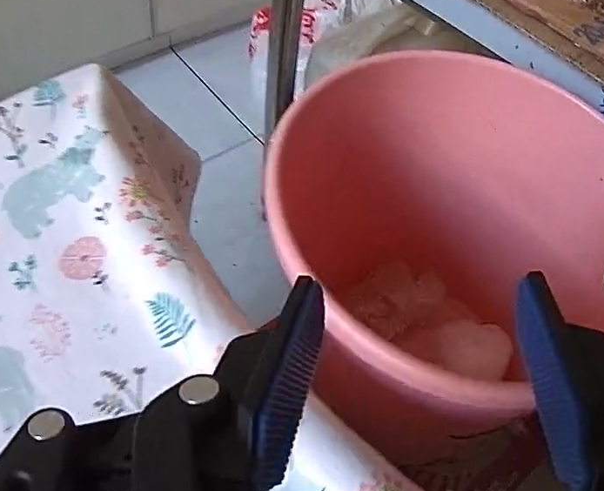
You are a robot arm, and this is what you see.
- Checking: how far is the plastic trash located at <428, 320> from the pink bucket located at <472, 172>?
- ~14.2cm.
- Of the pink bucket located at <472, 172> and the spot at <288, 174>, which has the smaller depth?
- The spot at <288, 174>.
- Work out how far the plastic trash located at <428, 320> is from the camera's viewpoint.
- ~44.5cm.
- ok so the spot at <370, 350> and the spot at <158, 226>, which one is further away from the camera in this shot
- The spot at <158, 226>.
- Say the depth of the spot at <16, 10>.
- ~76.5cm.
- From where this photo was taken, how far away is the spot at <157, 308>?
- ~21.3cm.
- does the spot at <345, 252> exceed 70cm in distance from the camera
- No.
